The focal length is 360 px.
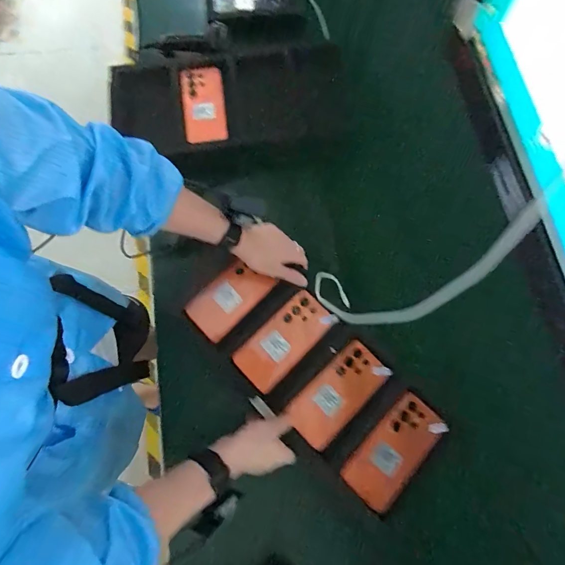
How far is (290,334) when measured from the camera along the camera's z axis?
0.615 m

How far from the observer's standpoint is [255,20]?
779 millimetres

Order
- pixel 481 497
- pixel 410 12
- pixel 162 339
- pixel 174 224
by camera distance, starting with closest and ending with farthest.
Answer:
1. pixel 174 224
2. pixel 481 497
3. pixel 162 339
4. pixel 410 12

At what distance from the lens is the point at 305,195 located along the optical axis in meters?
0.719

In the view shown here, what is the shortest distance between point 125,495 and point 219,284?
328 millimetres

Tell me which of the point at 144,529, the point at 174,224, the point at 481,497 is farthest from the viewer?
the point at 481,497

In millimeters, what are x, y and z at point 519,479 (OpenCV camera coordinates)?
(326, 270, 527)

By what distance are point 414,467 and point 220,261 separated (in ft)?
1.543

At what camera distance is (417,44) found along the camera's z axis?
1178 mm

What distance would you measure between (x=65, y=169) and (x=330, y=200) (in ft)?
1.583

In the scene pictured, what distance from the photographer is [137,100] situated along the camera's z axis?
2.451 ft

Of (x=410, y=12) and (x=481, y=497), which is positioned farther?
(x=410, y=12)

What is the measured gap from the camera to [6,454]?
294 mm

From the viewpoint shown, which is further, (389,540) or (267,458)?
(389,540)

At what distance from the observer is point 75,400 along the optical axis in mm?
424

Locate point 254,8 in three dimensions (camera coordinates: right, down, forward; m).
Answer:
(-0.064, -0.617, 0.783)

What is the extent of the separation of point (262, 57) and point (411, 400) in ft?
2.280

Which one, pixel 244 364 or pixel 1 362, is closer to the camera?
pixel 1 362

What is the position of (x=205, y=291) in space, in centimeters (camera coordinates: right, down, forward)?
(-13.4, 1.5, 61.8)

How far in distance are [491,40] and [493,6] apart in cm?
2.0

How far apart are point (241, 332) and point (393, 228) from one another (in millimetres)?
347

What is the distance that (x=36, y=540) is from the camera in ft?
1.042

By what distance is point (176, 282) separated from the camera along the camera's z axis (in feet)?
2.234
